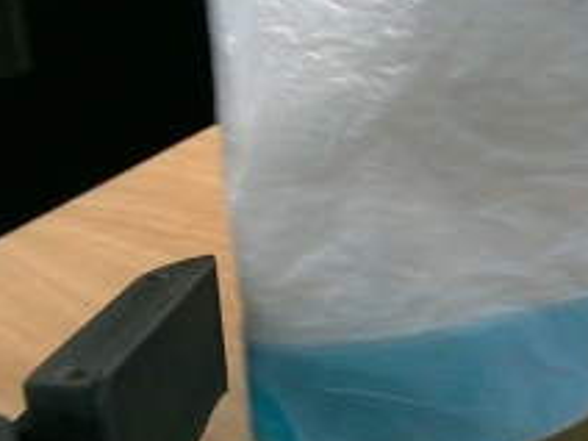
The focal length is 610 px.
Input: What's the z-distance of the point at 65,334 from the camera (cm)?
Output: Around 37.5 cm.
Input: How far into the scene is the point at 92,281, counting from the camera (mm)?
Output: Around 418 mm.
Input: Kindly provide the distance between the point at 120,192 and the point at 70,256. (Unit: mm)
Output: Around 93 mm.
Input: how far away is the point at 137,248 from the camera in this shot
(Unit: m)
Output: Around 0.444 m.
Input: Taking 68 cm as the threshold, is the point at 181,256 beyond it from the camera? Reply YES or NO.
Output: NO.
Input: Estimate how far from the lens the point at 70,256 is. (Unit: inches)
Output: Around 17.9 in.
